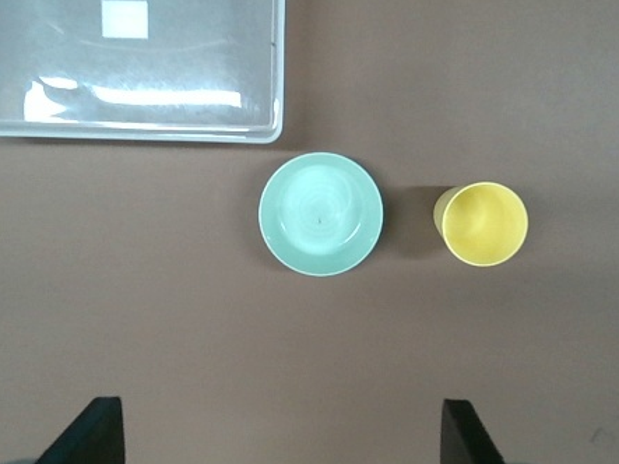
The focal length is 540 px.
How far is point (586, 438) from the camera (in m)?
0.604
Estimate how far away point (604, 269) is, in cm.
57.6
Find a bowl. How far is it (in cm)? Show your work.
Position in the image: (322, 214)
Opposite edges: (259, 214), (383, 214)
Apparent size = 383 - 259 = 124 px
Real size ≈ 12.5 cm
Depth = focal length × real size / apparent size = 540 × 12.5 / 124 = 54.4 cm
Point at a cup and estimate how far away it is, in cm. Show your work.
Position in the image: (482, 222)
Opposite edges: (481, 182), (481, 266)
Apparent size = 266 - 182 = 84 px
Real size ≈ 8.3 cm
Depth = focal length × real size / apparent size = 540 × 8.3 / 84 = 53.4 cm
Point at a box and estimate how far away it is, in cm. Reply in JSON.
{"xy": [201, 10], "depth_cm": 53.2}
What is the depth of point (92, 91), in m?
0.543
